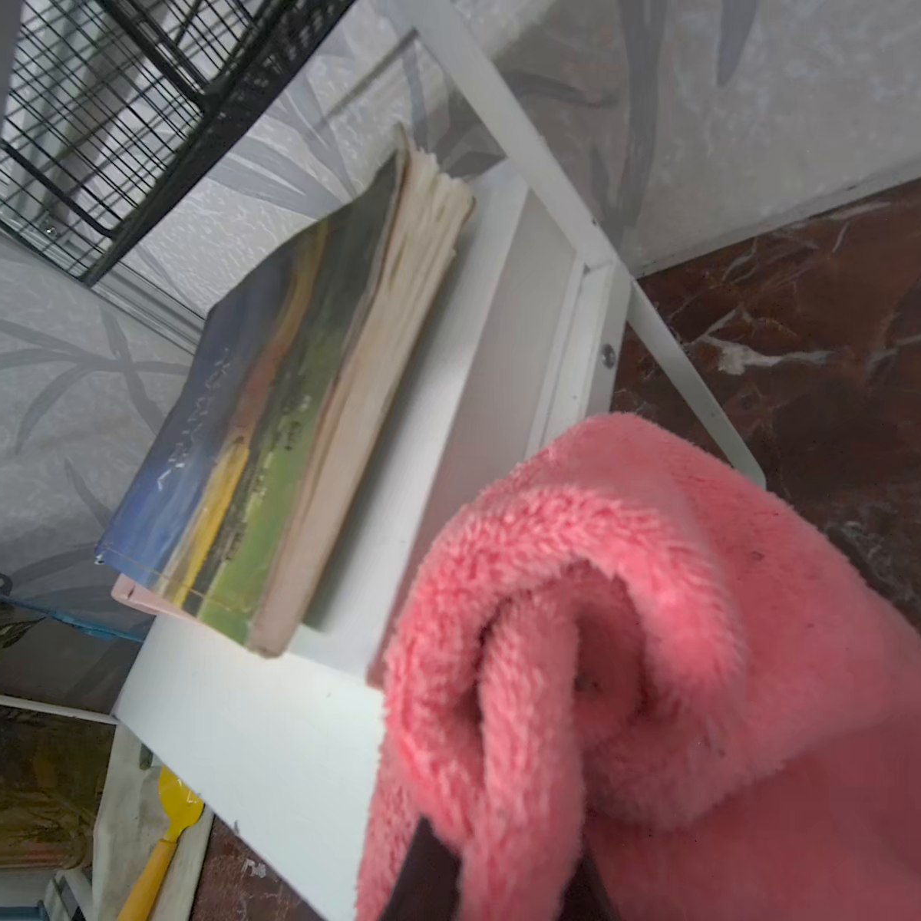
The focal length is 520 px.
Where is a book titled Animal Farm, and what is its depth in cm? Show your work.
Pixel: (232, 513)
Edge pixels: (184, 615), (410, 146)
Apparent size = √((410 − 184)² + (615 − 146)²) = 521 px
True size ≈ 15.0 cm
Depth = focal length × true size / apparent size = 520 × 15.0 / 521 = 15.0 cm
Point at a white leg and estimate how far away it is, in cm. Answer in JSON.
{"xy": [493, 107], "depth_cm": 14.6}
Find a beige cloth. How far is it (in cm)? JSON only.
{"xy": [130, 817], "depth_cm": 51.0}
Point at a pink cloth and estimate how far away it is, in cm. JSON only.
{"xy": [682, 679], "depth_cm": 7.8}
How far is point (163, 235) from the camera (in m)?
0.630
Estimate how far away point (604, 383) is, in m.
0.166
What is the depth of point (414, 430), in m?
0.147
